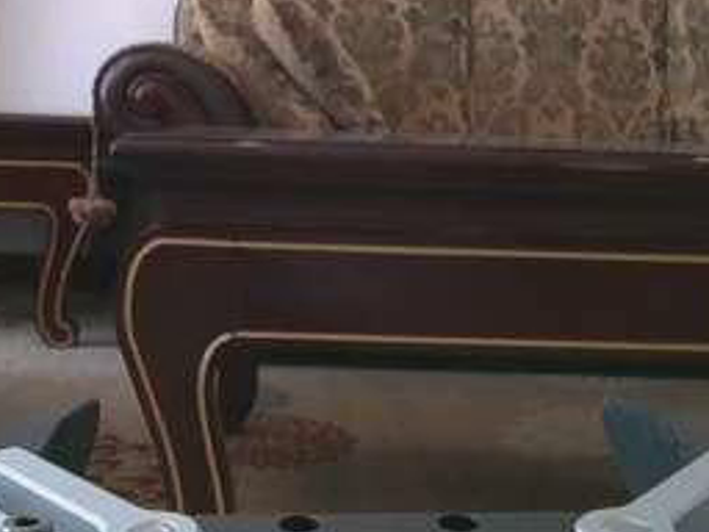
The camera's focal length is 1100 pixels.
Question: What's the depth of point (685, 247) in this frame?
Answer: 1.128m from the camera.

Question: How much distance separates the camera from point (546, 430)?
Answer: Maybe 1.942m.

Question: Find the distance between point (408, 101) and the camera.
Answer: I'd estimate 2.806m.

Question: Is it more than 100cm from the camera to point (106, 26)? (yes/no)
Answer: Yes

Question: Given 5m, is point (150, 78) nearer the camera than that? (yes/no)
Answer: Yes

